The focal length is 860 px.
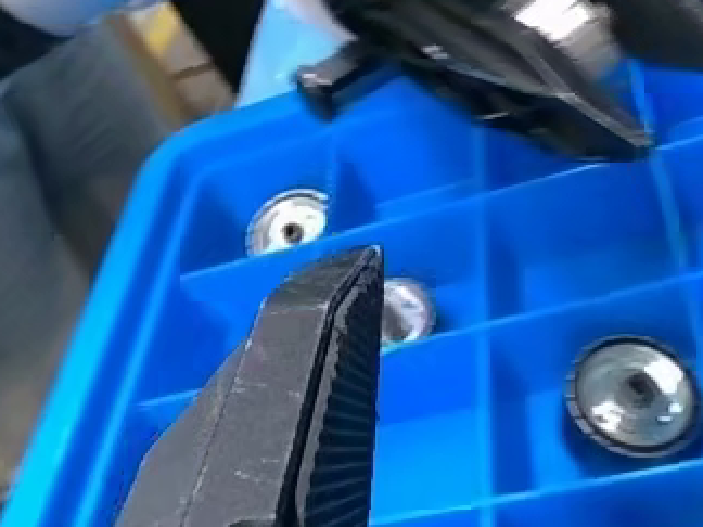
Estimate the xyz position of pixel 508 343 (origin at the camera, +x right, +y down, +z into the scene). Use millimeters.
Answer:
(42, 22, 228)

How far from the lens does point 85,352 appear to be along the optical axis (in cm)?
26.6

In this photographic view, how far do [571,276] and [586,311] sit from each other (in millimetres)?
31

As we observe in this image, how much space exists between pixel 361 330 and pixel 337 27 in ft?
0.45

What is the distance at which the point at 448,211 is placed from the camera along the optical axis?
25.7 centimetres

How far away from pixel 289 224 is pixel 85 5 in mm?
92

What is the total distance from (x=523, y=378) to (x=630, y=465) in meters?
0.04

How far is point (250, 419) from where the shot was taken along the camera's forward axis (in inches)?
2.81

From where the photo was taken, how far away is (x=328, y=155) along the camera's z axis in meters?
0.30

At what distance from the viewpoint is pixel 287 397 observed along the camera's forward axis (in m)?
0.07

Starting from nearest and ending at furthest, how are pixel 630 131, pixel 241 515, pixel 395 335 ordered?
pixel 241 515 → pixel 630 131 → pixel 395 335

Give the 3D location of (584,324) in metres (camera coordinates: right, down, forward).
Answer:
(0.061, 0.016, 0.221)

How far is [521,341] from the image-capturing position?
22.7 centimetres

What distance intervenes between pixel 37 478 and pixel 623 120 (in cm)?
17.4

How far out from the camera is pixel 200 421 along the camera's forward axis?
7.3cm

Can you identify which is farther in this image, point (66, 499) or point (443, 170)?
point (443, 170)

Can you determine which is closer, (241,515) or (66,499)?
(241,515)

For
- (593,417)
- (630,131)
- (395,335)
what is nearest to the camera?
(630,131)

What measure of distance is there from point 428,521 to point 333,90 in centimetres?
10.5

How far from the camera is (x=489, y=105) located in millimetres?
186

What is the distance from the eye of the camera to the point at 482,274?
242 mm

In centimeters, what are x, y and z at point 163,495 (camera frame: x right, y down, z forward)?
(-1.4, 1.7, 6.8)
